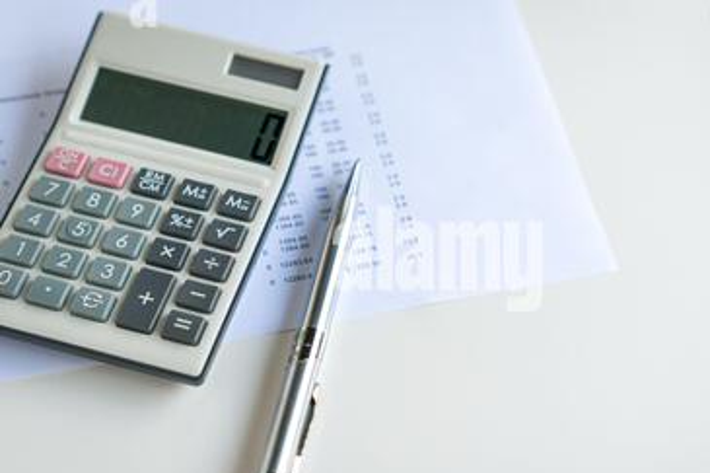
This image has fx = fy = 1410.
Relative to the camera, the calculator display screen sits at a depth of 514 mm.
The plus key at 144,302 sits 479 mm from the camera.
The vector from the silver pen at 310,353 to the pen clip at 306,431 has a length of 26 mm.
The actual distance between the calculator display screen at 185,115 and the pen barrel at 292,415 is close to 123 mm.
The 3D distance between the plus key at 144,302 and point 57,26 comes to 138 mm.
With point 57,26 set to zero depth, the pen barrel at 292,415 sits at -83 mm.
